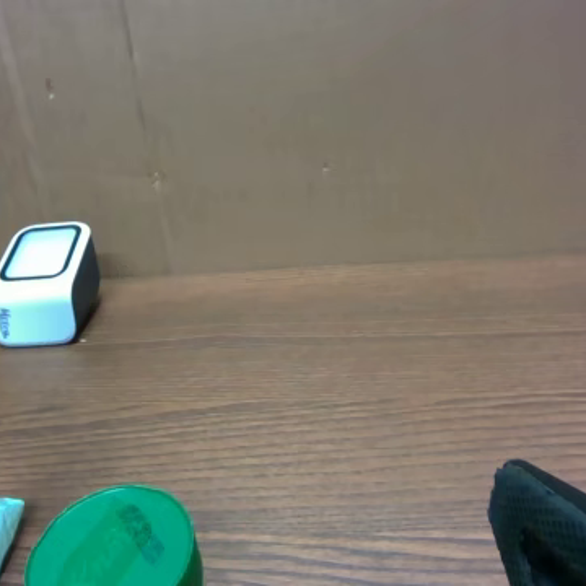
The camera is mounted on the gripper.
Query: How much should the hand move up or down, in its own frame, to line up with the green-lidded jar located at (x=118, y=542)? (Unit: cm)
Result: 10.5 down
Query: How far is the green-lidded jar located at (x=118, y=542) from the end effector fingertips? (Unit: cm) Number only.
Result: 13.8
